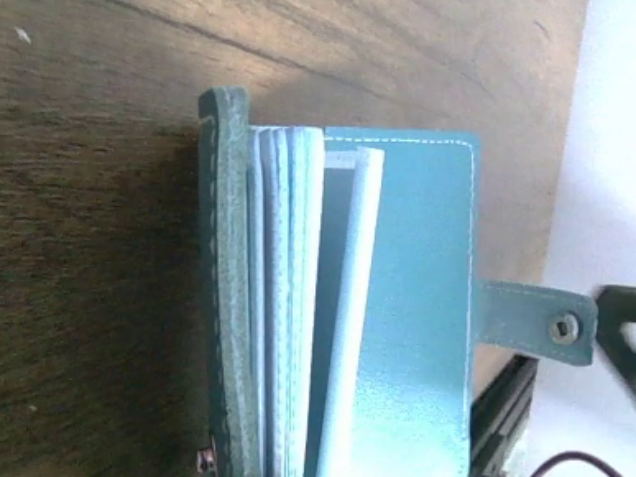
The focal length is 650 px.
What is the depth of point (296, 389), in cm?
9.2
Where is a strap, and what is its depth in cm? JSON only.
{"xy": [536, 321], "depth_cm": 20.2}
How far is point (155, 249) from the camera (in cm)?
12.9
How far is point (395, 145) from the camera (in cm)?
15.7
